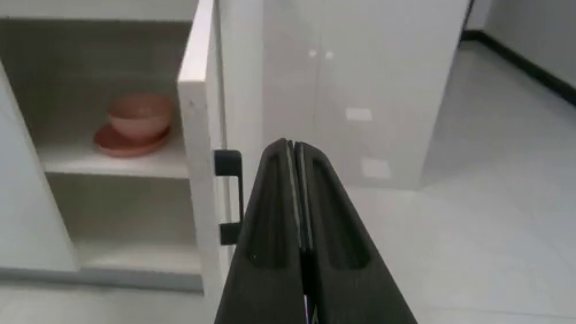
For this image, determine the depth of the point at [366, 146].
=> 1.420m
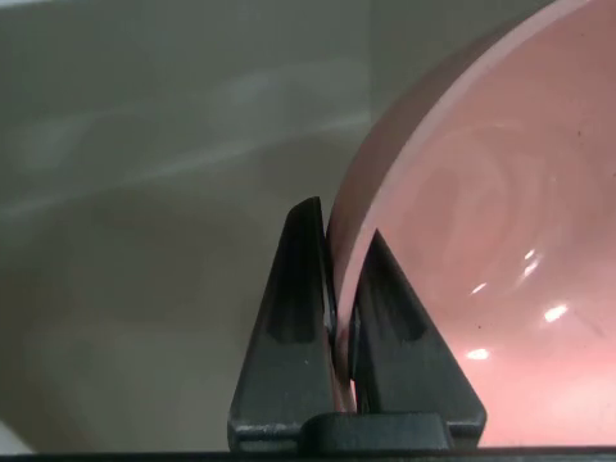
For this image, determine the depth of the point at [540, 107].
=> 0.132m
